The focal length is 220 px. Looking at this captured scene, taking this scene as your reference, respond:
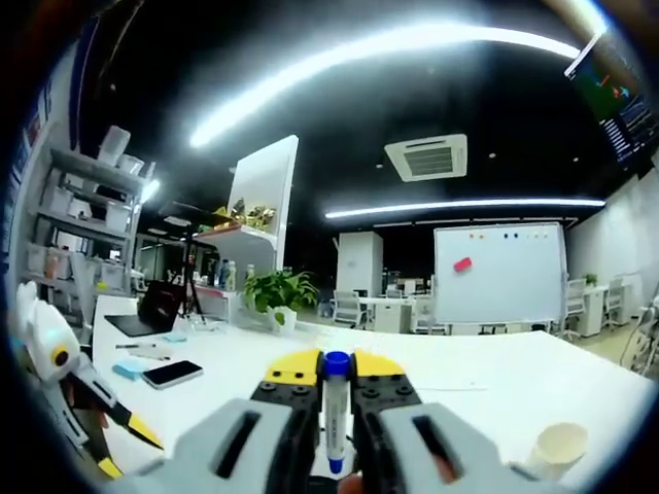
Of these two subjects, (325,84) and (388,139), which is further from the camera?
(388,139)

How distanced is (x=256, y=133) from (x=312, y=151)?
78.6 cm

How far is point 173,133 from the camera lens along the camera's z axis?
2.026m

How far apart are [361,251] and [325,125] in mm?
3878

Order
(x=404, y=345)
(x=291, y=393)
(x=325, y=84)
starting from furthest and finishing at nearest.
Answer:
1. (x=325, y=84)
2. (x=404, y=345)
3. (x=291, y=393)

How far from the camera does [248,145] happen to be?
8.163 feet

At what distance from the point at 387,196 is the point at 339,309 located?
7.154ft

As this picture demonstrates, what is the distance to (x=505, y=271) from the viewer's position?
0.990 metres

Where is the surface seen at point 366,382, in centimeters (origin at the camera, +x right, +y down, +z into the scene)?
(1.1, 5.7, 7.9)

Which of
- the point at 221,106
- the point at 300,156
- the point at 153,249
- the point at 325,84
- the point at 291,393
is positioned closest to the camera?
the point at 291,393

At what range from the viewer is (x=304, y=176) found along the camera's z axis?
3.308 metres

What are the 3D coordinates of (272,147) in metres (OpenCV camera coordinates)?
(-0.545, -0.813, 1.580)

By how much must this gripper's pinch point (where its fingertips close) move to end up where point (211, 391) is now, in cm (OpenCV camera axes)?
(-28.2, 25.1, 19.7)

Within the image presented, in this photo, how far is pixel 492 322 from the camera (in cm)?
97.0

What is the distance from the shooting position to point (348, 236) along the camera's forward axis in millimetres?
5946

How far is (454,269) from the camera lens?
3.808 ft

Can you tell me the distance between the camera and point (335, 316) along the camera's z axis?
3.540m

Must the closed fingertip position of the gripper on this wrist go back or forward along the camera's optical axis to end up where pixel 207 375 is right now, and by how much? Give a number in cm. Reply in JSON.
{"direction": "forward", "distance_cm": 26.8}

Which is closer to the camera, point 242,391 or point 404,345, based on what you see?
point 242,391

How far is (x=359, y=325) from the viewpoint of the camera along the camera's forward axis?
3.423 metres

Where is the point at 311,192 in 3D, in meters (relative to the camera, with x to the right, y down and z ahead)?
(-0.505, -0.993, 3.866)

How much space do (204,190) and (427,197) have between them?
4320 mm

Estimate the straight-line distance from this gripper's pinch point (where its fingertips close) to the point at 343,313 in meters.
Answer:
3.506

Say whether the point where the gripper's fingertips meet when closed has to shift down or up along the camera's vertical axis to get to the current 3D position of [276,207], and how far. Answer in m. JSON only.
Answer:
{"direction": "up", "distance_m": 0.325}

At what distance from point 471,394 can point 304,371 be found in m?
0.494

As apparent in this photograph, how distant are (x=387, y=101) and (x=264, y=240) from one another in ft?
5.710

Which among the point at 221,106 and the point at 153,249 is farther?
the point at 153,249
